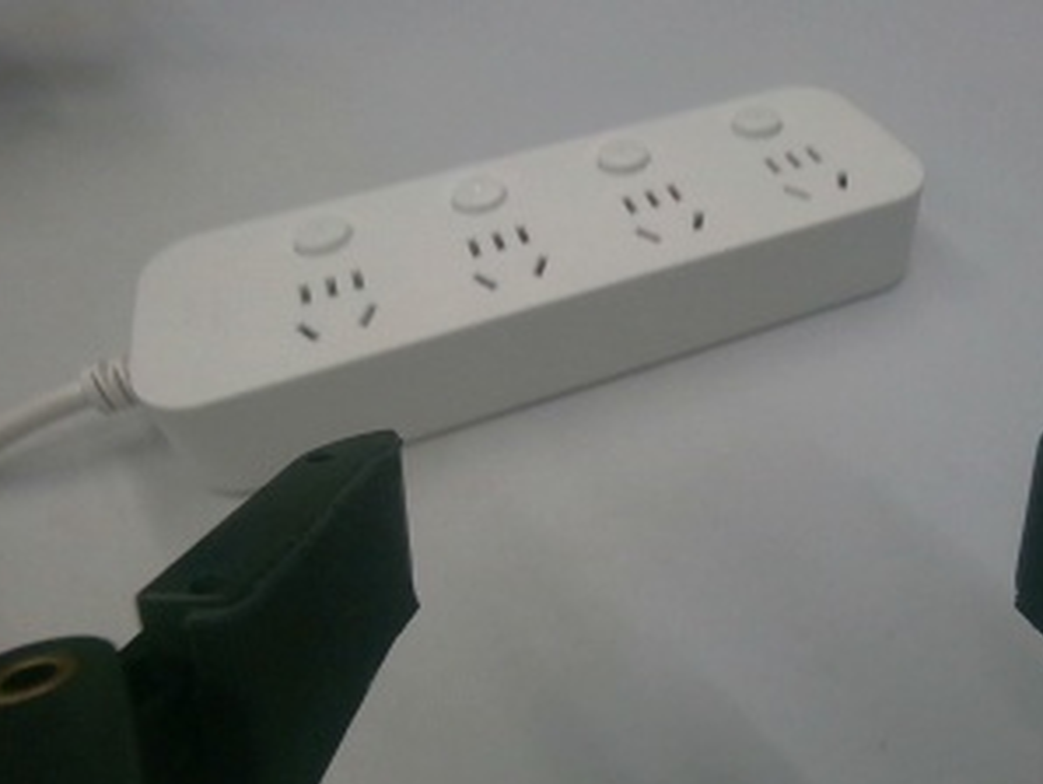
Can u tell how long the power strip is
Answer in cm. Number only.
20.3

